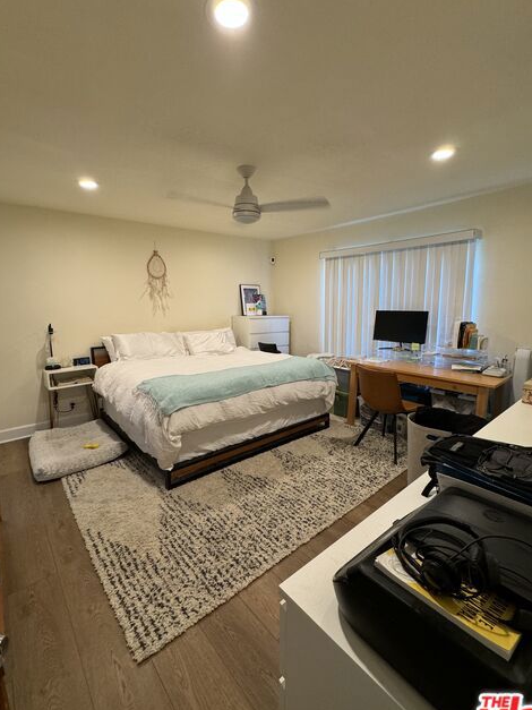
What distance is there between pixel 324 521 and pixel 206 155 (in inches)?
99.5

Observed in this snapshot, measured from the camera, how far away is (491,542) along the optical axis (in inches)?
25.9

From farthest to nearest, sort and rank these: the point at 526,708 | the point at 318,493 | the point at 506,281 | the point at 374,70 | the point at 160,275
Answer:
the point at 160,275 → the point at 506,281 → the point at 318,493 → the point at 374,70 → the point at 526,708

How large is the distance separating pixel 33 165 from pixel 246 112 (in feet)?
5.48

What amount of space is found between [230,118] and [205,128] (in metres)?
0.18

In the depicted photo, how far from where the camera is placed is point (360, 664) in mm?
637

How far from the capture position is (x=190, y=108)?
66.7 inches

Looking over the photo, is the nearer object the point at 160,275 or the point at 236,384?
the point at 236,384

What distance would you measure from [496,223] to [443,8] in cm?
253

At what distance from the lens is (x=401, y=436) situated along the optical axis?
3.36 metres

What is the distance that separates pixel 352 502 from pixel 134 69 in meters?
2.68

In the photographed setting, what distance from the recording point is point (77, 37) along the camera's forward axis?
123cm

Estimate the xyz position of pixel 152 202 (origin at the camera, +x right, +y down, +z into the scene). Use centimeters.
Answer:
(-112, -149, 320)

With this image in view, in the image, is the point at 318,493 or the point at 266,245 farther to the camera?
the point at 266,245

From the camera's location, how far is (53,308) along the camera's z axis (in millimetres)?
3496

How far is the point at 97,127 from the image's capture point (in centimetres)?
185

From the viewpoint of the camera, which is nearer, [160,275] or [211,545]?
[211,545]

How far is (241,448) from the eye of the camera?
2865mm

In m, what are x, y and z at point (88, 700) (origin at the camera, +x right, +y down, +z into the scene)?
(-0.64, 1.25, 1.20)

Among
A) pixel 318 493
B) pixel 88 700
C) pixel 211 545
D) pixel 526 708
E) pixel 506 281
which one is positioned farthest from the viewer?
pixel 506 281

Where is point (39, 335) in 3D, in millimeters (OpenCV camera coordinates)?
(-2399, -203, 3442)

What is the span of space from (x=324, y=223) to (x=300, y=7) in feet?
10.5

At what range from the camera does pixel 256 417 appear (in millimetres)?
2928
